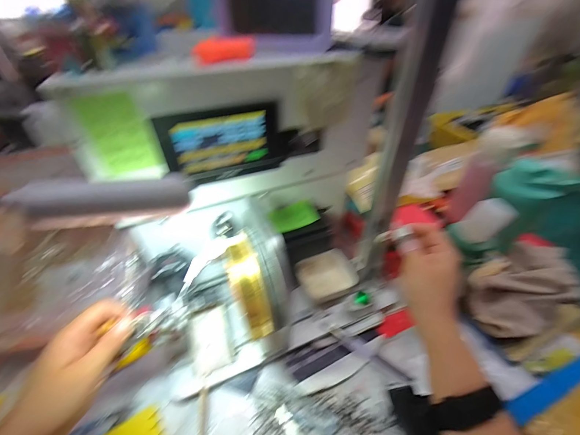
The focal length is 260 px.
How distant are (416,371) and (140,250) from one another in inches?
16.88

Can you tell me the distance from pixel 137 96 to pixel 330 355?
39.0 centimetres

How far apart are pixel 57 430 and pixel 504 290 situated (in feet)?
1.802

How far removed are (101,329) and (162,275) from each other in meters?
0.104

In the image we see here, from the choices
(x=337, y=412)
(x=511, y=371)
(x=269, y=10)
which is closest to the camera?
(x=269, y=10)

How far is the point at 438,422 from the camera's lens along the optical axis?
27.4 centimetres

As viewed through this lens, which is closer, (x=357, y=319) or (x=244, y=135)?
(x=244, y=135)

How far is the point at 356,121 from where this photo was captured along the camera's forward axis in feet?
1.142

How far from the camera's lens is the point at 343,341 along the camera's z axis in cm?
38.6

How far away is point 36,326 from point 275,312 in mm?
344

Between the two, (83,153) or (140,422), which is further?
(140,422)

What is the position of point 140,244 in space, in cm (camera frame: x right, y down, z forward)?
(-22.4, 4.0, 39.3)

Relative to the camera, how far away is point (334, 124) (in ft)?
1.113

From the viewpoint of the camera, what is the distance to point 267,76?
27.9 cm

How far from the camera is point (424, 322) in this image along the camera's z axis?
0.305 metres

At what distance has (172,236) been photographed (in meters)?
0.397

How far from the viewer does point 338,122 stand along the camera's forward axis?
341 millimetres

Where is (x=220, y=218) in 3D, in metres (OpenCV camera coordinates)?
(-0.074, 0.000, 0.281)

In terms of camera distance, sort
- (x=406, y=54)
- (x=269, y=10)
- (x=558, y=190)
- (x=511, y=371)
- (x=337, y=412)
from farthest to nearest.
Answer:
1. (x=558, y=190)
2. (x=511, y=371)
3. (x=337, y=412)
4. (x=269, y=10)
5. (x=406, y=54)

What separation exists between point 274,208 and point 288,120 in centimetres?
16.0

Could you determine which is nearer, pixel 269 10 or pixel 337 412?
pixel 269 10

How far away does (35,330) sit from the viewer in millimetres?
355

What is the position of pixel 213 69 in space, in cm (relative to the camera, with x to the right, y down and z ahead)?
(-7.6, -14.7, 26.1)
